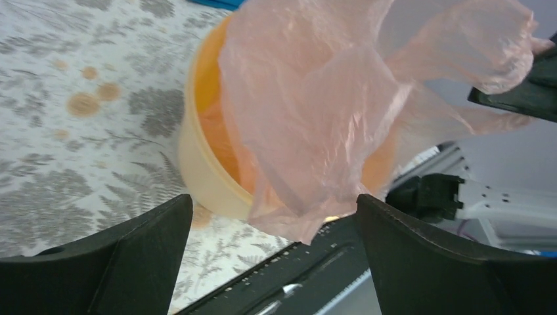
Work out how much farther point [429, 185] lies from the camera than point [285, 153] does. Measure in millimeters.

354

Find the bag. Give the pixel, then the depth in millimeters. Not visible? Then just say 'missing'.

[328, 98], 166 millimeters

